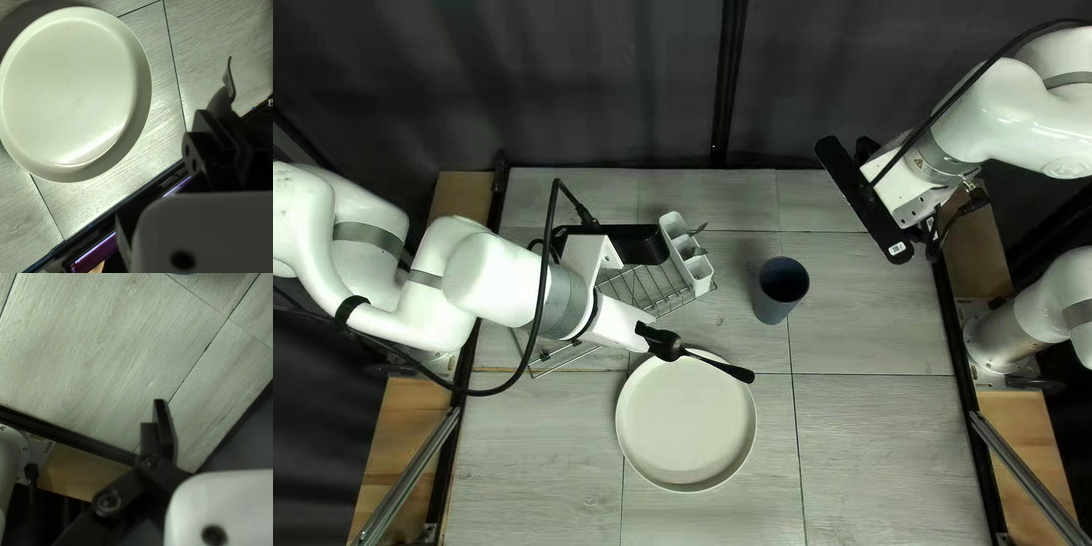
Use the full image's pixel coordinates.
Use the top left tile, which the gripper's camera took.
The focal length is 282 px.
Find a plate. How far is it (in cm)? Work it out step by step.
Position in the image: (67, 95)
Endpoints: (46, 179), (98, 9)
Size in the image = sqrt((98 - 46)**2 + (179 - 9)**2) = 178 px
Actual size ~ 25.1 cm
Distance = focal length * actual size / size in the image = 282 * 25.1 / 178 = 39.8 cm
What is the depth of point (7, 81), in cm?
36.1
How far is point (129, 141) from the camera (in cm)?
47.9
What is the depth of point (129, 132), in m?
0.48
